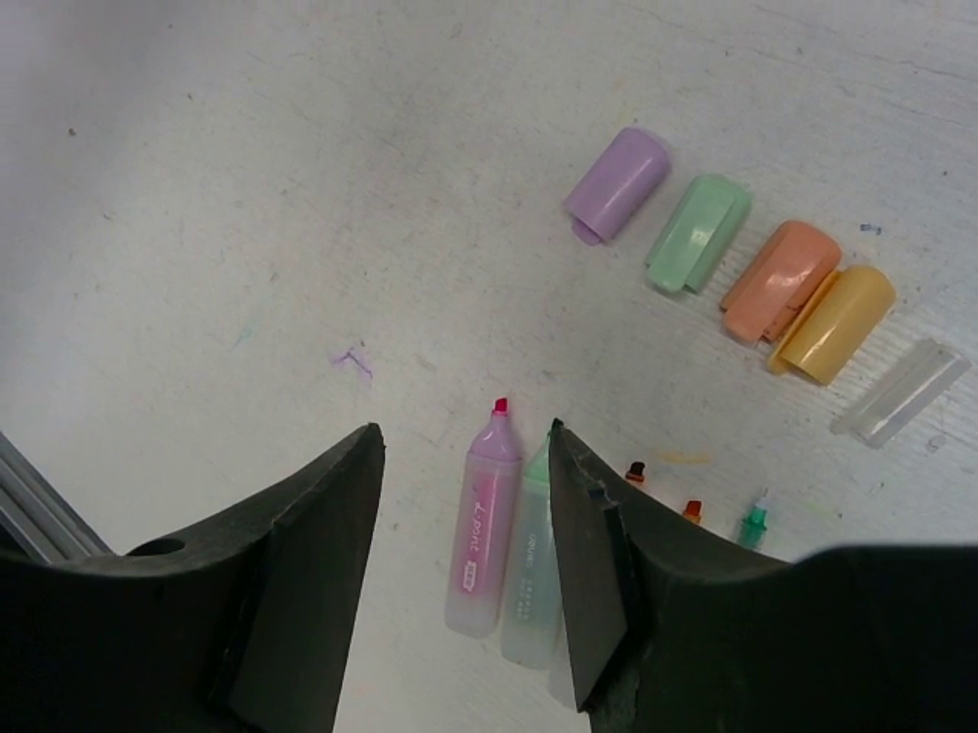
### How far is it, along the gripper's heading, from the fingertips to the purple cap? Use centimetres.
12.2 centimetres.

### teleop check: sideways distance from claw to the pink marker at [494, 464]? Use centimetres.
0.8 centimetres right.

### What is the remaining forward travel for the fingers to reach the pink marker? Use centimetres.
4.8 centimetres.

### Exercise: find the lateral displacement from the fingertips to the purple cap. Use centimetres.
6.0 centimetres right.

